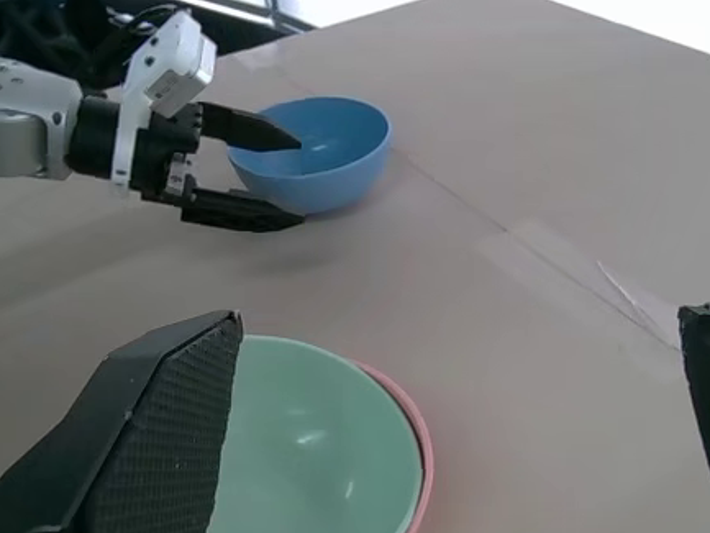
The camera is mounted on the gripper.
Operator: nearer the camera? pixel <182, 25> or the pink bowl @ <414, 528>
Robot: the pink bowl @ <414, 528>
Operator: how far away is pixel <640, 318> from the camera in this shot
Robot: 39.7 cm
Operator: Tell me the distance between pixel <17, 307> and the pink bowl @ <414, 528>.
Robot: 32.8 cm
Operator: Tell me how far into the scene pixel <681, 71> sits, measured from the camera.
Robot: 64.8 cm
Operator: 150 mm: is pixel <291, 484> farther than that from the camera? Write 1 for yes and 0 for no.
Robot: 1
